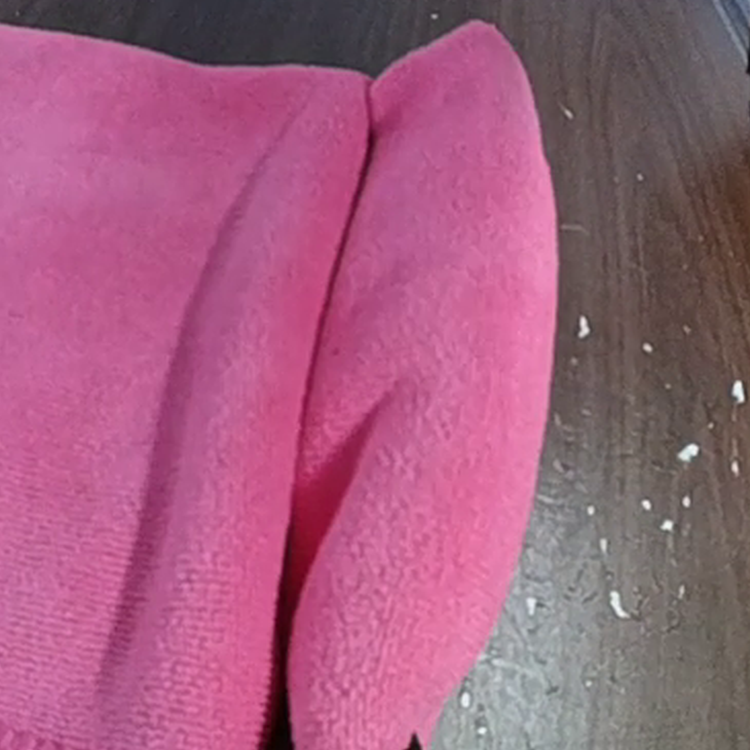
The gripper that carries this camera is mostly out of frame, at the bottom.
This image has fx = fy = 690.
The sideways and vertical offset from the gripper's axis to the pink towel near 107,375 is 4 centimetres to the left and 4 centimetres up.
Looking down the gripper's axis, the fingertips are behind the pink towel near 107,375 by 4 centimetres.
